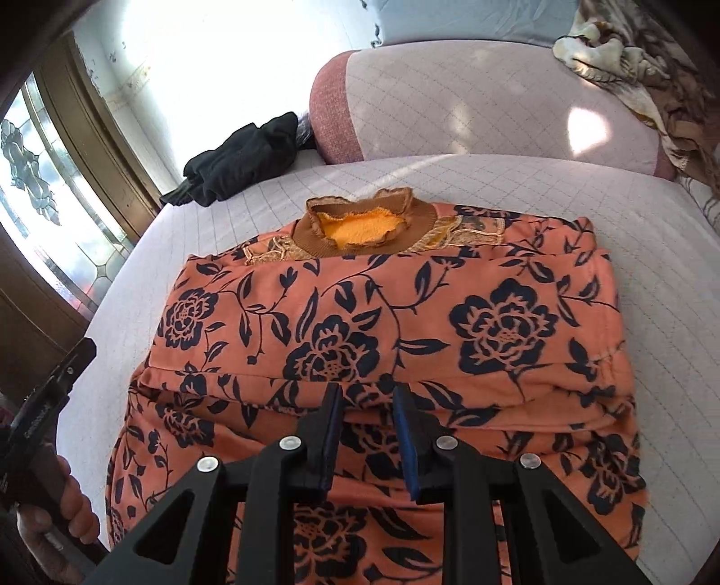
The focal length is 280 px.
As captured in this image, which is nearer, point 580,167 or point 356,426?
point 356,426

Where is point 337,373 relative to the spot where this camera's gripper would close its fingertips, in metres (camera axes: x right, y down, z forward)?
(-0.020, 0.002, 0.058)

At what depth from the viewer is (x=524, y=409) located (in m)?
0.143

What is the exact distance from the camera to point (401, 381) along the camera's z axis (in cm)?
17.0

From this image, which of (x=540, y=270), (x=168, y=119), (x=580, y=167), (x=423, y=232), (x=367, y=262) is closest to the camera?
(x=540, y=270)

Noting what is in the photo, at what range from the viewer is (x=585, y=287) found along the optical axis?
0.509ft

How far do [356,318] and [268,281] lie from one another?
109 millimetres

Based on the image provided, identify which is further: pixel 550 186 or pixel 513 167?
pixel 513 167

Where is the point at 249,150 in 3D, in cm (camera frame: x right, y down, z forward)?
(-21.3, -30.8, 41.5)

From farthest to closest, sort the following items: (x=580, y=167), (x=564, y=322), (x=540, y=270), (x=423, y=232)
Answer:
(x=580, y=167) > (x=423, y=232) > (x=540, y=270) > (x=564, y=322)

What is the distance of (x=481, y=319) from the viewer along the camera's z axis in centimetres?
18.3

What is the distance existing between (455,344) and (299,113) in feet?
1.887

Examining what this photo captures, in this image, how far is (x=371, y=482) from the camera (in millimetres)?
150

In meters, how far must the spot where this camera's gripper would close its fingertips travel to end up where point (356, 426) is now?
0.060

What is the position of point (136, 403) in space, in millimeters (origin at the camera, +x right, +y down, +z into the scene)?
(-231, 88, 199)

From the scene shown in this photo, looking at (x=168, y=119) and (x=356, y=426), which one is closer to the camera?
(x=356, y=426)

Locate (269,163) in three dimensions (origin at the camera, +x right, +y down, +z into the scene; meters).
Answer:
(-0.169, -0.273, 0.419)

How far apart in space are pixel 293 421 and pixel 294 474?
0.424 ft

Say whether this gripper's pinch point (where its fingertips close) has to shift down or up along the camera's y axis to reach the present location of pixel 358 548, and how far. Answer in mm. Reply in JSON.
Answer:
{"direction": "down", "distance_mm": 91}

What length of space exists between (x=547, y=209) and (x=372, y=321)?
0.249 m

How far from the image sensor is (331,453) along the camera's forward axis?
0.247ft

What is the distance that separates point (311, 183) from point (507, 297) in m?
0.374

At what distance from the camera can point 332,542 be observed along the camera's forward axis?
117 millimetres

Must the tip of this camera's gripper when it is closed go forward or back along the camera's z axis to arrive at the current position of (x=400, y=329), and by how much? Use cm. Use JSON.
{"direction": "forward", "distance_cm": 6.7}

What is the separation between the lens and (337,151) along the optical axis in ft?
1.505

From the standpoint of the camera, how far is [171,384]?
202 mm

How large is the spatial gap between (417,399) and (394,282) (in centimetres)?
9.4
